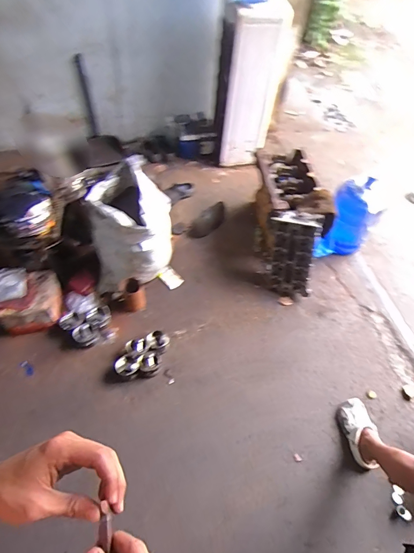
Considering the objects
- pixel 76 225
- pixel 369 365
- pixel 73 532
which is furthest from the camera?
pixel 76 225

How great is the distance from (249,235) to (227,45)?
1145 millimetres

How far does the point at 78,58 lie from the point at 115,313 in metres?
1.457

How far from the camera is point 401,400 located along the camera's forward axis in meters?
1.541

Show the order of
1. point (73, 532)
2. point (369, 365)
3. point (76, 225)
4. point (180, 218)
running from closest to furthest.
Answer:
point (73, 532), point (369, 365), point (76, 225), point (180, 218)

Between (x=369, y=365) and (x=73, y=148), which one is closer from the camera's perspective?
(x=369, y=365)

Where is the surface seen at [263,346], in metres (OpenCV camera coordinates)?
(0.264, 0.329, 1.685)

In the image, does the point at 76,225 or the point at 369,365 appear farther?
the point at 76,225

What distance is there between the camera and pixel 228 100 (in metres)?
2.180

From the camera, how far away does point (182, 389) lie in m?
1.534

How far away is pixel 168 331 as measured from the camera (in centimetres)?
168.3

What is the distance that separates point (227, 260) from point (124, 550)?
1.720 metres

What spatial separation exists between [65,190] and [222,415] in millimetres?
1239

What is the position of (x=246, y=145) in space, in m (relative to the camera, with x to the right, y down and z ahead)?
(0.258, -0.859, 2.348)

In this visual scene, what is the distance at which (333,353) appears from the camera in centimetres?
168.7

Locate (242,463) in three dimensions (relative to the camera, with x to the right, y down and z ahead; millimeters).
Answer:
(138, 722, 1383)

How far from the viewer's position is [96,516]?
0.332m

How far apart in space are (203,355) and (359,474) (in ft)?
2.546

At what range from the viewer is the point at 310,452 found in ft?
4.687

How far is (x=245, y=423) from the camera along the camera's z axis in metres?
1.470

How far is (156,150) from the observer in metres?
2.421

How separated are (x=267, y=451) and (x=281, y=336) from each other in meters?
0.529

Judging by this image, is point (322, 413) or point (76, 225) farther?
point (76, 225)
